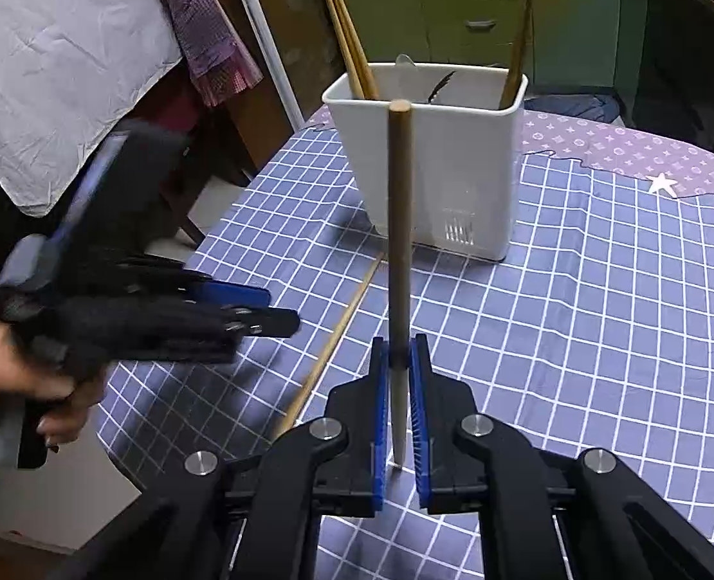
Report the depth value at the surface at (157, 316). Somewhere near 15.6 cm.
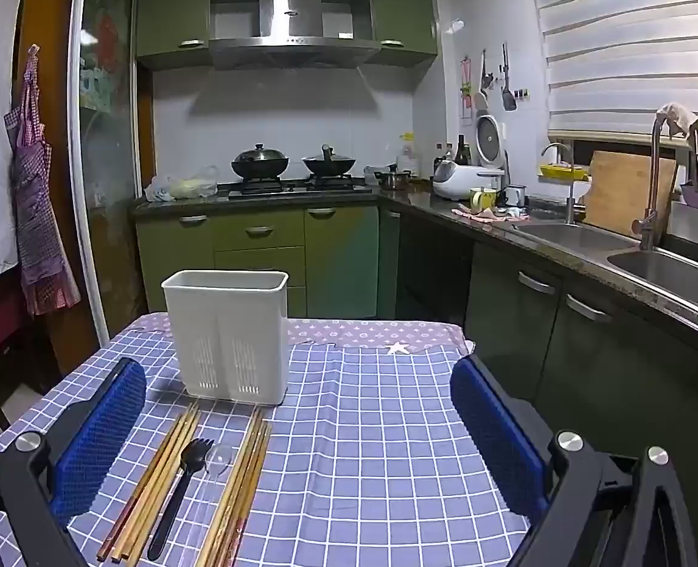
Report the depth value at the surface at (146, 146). Somewhere near 186.1 cm.
